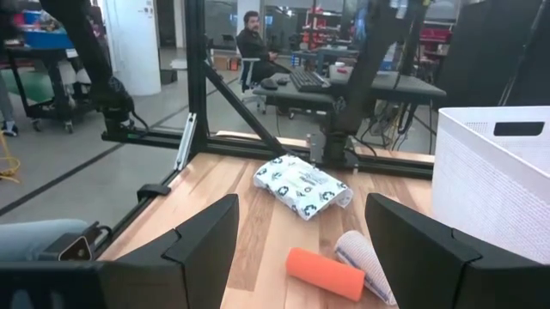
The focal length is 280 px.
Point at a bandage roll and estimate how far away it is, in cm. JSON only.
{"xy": [339, 278], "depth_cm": 36.7}
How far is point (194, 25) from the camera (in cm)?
63.1
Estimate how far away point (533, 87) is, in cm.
296.7
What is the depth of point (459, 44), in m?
3.704
